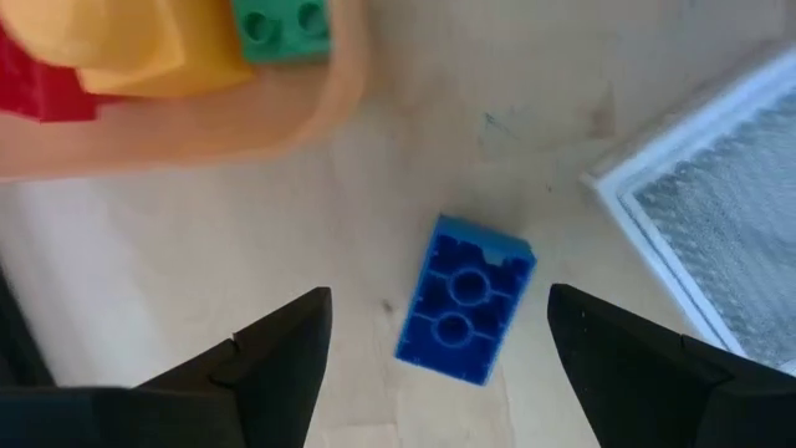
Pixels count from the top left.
1. What is the Euclidean distance from the gripper fingertips to the blue brick at (464, 298)? Tell me briefly.
roughly 2.2 centimetres
